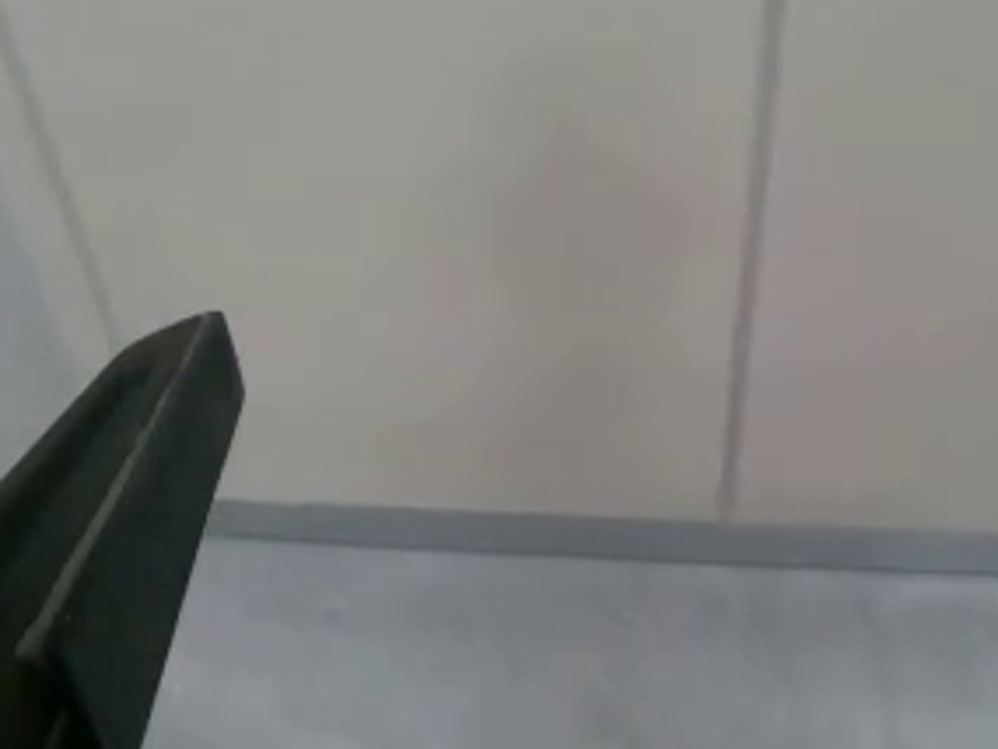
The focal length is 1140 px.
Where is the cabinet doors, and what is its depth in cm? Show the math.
Location: (516, 68)
Endpoints: (57, 134), (751, 134)
Size in the image = 751 - 57 = 694 px
Actual size: about 38.3 cm
Distance = focal length * actual size / size in the image = 1140 * 38.3 / 694 = 62.9 cm
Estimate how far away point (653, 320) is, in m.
0.693
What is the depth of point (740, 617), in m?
0.871
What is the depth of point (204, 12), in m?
0.574
